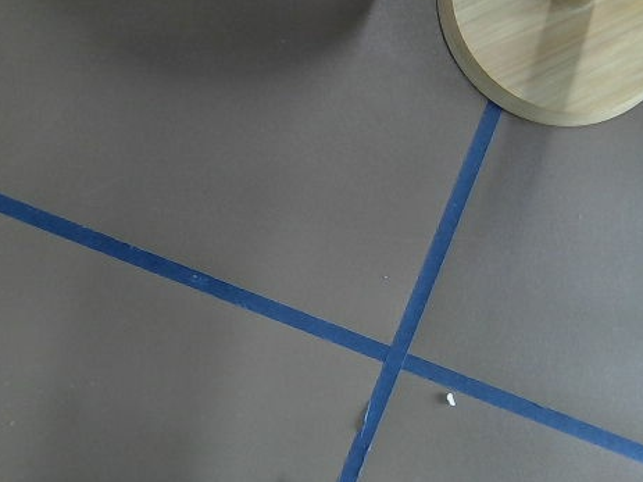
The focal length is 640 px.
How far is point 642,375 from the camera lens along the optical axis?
373 millimetres

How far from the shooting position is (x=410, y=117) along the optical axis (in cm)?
37.5

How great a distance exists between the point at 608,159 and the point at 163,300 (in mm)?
272

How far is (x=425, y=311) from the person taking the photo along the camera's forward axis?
1.206ft

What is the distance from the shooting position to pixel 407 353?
14.38 inches

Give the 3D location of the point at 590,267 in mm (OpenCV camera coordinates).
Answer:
(158, 16, 376)

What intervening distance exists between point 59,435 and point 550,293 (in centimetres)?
28.9

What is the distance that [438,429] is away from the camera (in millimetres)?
363

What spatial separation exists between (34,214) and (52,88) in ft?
0.233

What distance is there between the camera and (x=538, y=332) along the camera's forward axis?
37.1cm

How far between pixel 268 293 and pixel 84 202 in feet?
0.375

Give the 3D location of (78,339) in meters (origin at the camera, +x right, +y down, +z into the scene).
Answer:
(-0.134, 0.055, 0.353)

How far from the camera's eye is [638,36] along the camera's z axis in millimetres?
374

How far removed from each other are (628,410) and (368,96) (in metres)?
0.238

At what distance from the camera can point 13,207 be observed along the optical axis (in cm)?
35.6

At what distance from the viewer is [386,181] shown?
371 millimetres

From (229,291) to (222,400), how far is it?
0.202 feet

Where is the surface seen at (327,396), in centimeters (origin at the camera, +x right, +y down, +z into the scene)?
(0.3, 8.8, 36.0)
